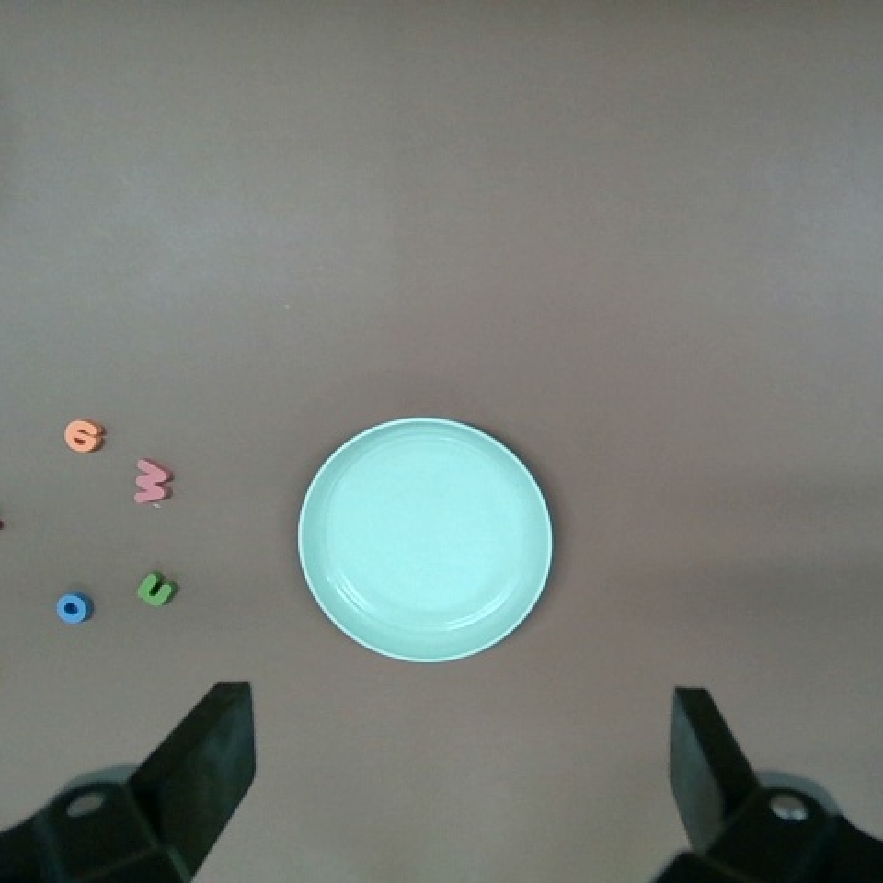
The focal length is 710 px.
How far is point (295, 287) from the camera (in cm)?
55.0
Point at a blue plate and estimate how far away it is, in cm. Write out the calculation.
Position in the image: (424, 516)
Opposite edges: (337, 451), (514, 628)
Size in the image = √((514 - 337)² + (628 - 451)²) = 250 px
Real size ≈ 19.8 cm
Distance = focal length · real size / size in the image = 710 · 19.8 / 250 = 56.2 cm
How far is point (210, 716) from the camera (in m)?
0.132
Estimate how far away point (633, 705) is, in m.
0.602
